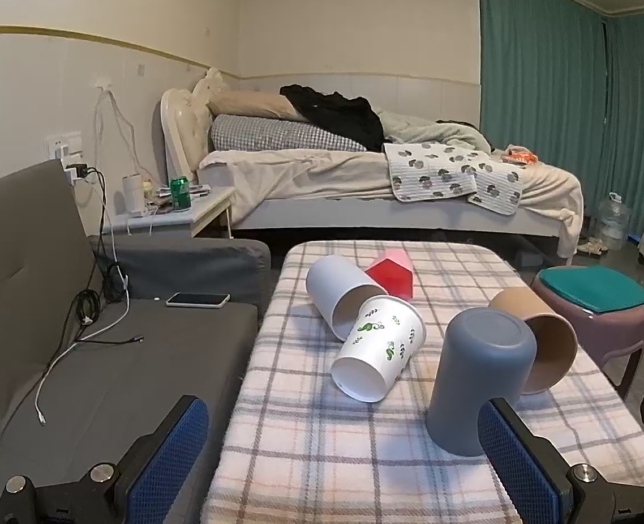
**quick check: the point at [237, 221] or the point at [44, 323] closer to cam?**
point at [44, 323]

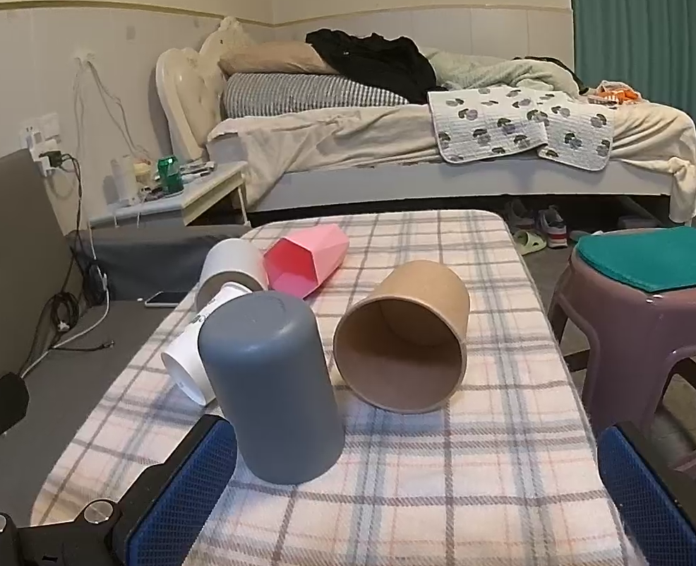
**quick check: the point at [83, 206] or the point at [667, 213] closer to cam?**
point at [83, 206]

